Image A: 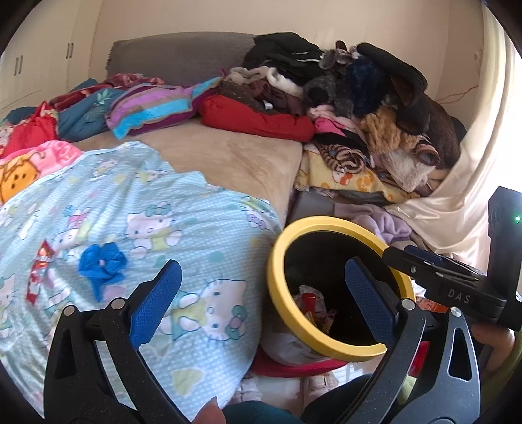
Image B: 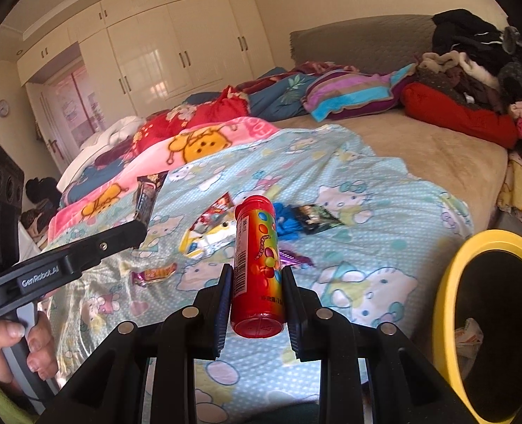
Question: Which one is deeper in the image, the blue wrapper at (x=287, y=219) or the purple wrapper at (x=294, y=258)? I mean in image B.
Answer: blue wrapper

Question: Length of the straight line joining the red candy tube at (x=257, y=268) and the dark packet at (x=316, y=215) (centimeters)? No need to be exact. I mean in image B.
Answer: 21

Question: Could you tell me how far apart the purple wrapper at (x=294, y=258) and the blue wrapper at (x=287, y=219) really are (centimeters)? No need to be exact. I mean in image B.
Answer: 6

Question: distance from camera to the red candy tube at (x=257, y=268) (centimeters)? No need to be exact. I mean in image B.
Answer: 11

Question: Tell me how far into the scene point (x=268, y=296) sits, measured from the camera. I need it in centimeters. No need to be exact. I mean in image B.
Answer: 9

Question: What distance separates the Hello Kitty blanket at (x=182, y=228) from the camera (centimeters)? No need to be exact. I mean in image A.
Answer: 31

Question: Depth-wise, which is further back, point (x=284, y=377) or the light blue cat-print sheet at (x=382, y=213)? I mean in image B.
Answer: light blue cat-print sheet at (x=382, y=213)

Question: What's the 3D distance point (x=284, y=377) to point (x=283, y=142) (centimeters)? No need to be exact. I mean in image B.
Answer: 55

